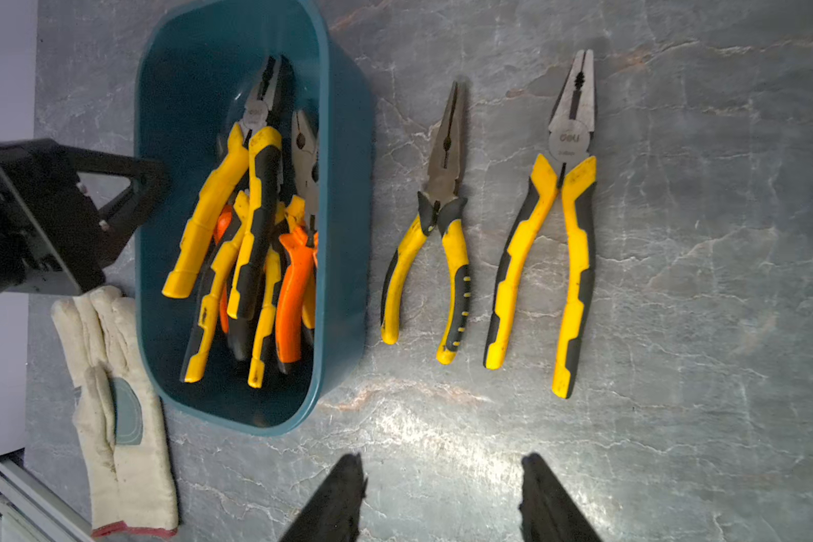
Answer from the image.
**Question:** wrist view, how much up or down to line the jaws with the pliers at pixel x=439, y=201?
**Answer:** 33 millimeters up

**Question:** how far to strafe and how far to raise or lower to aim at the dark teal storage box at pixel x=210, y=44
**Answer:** 158 millimeters to the left / 118 millimeters up

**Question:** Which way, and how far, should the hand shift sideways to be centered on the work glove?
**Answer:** 337 millimeters to the left

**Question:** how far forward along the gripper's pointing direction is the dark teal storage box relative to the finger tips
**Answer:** about 217 millimeters

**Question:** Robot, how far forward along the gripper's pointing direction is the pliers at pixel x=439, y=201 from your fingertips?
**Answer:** about 153 millimeters

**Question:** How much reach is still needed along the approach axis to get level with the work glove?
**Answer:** about 198 millimeters

